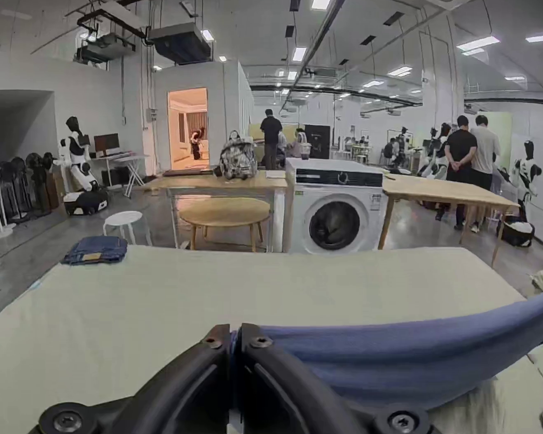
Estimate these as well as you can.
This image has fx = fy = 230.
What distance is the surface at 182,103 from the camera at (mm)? 6131 mm
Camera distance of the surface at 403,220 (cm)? 325.1 cm
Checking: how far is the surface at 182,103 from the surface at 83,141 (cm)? 414.2 cm
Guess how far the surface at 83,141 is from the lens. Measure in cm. 265.3 cm
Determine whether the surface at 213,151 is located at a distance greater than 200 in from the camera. yes
